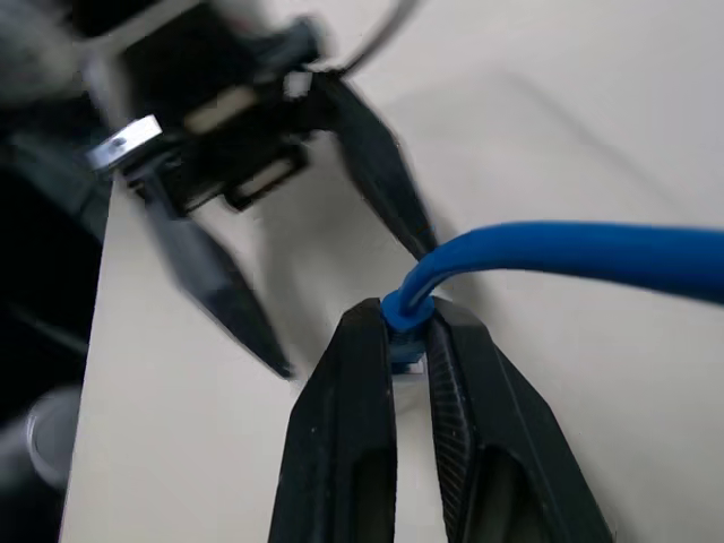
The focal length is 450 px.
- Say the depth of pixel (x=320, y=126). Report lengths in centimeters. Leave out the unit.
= 14.6
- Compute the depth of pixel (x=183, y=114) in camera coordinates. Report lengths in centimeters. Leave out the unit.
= 12.7
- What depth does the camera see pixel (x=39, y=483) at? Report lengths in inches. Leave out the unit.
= 11.7
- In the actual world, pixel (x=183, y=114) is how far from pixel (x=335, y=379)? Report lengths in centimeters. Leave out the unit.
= 9.7
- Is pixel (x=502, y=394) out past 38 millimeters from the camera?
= Yes.
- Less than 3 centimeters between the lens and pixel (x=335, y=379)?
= No.
